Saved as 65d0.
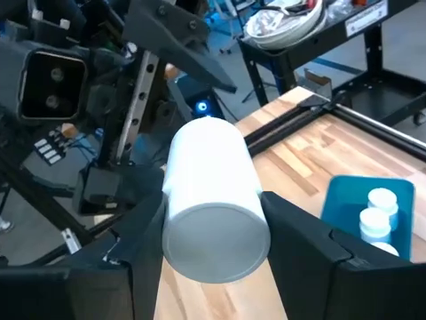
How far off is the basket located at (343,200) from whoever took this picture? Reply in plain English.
The photo places the basket located at (343,200) at a depth of 57 cm.
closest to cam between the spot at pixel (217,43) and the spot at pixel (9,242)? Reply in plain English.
Of the spot at pixel (217,43) and the spot at pixel (9,242), the one in front from the camera's view is the spot at pixel (9,242).
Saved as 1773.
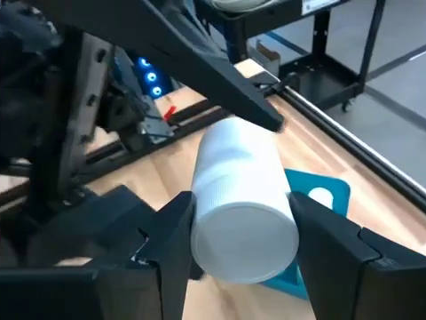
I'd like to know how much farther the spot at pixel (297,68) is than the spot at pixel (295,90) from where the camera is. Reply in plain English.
The camera's distance to the spot at pixel (297,68) is greater than its distance to the spot at pixel (295,90) by 115 cm.
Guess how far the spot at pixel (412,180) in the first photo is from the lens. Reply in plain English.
The spot at pixel (412,180) in the first photo has a depth from the camera of 56 cm.
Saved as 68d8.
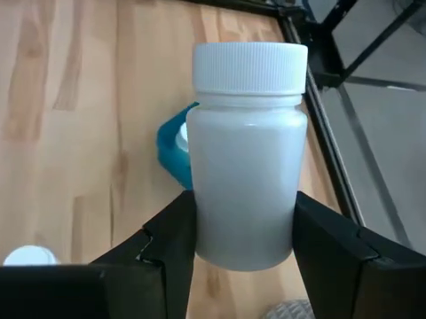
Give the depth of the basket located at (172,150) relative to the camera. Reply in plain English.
The basket located at (172,150) has a depth from the camera of 37 cm.
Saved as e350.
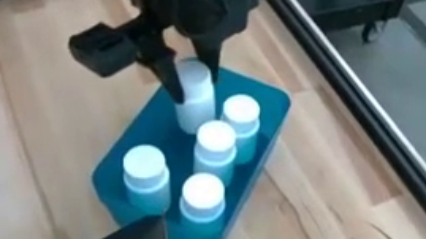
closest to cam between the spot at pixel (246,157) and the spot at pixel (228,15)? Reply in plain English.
The nearer to the camera, of the spot at pixel (246,157) and the spot at pixel (228,15), is the spot at pixel (228,15).
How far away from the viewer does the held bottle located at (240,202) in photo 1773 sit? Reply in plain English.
Seen from the camera, the held bottle located at (240,202) in photo 1773 lies at a depth of 9 cm.
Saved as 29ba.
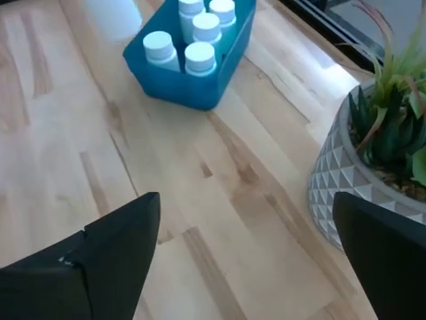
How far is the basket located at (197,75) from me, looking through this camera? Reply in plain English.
From the viewpoint of this photo, the basket located at (197,75) is 34 cm away.
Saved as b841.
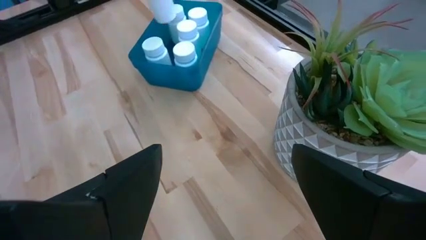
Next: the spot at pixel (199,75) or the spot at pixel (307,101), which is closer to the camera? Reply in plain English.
Between the spot at pixel (199,75) and the spot at pixel (307,101), the lens is nearest to the spot at pixel (307,101).
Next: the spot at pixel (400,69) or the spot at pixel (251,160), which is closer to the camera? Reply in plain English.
Of the spot at pixel (400,69) and the spot at pixel (251,160), the lower depth value goes to the spot at pixel (400,69).
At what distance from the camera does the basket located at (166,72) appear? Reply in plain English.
The camera's distance to the basket located at (166,72) comes out to 36 cm.
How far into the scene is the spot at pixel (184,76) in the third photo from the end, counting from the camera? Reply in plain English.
The photo places the spot at pixel (184,76) in the third photo from the end at a depth of 50 cm.
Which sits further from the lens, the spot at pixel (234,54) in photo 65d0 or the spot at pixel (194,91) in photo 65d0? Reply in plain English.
As for the spot at pixel (194,91) in photo 65d0 and the spot at pixel (234,54) in photo 65d0, the farther away is the spot at pixel (234,54) in photo 65d0.
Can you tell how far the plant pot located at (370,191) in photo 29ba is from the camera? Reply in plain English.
Seen from the camera, the plant pot located at (370,191) in photo 29ba lies at a depth of 19 cm.
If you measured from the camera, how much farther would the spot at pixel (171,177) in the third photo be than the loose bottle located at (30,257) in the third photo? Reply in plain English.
The additional distance from the camera to the spot at pixel (171,177) in the third photo, beyond the loose bottle located at (30,257) in the third photo, is 15 cm.
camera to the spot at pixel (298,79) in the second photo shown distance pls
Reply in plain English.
Relative to the camera, the spot at pixel (298,79) in the second photo shown sits at a depth of 73 cm.
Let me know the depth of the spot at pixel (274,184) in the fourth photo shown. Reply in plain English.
Seen from the camera, the spot at pixel (274,184) in the fourth photo shown lies at a depth of 54 cm.
